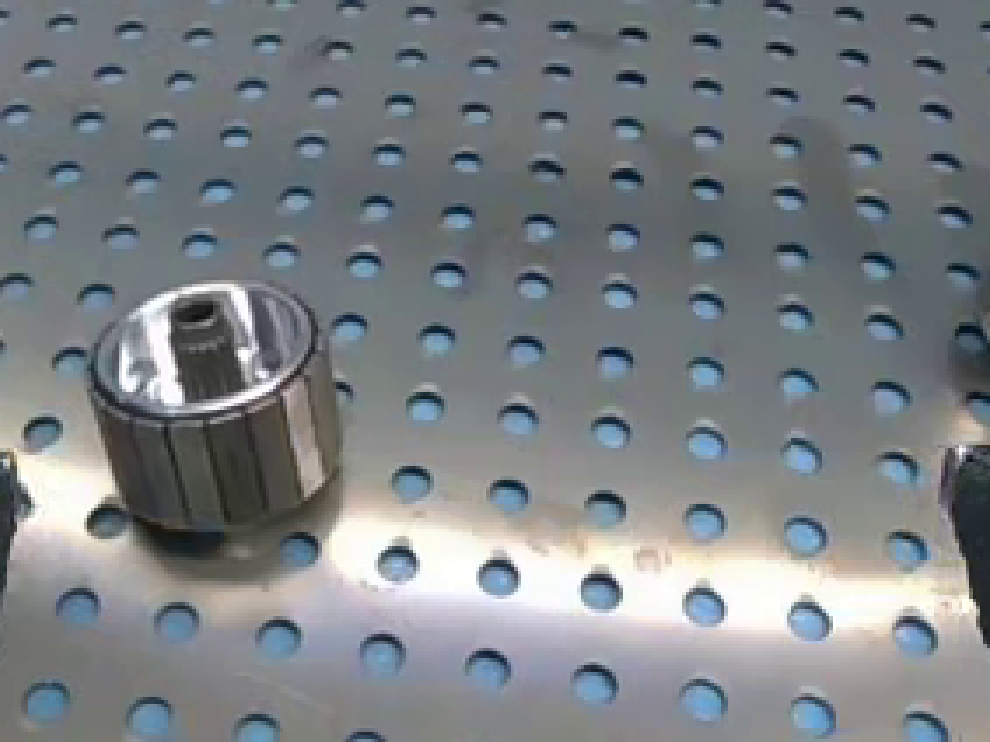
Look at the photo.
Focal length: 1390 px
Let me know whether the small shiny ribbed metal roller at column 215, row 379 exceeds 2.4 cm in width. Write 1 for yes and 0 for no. 1
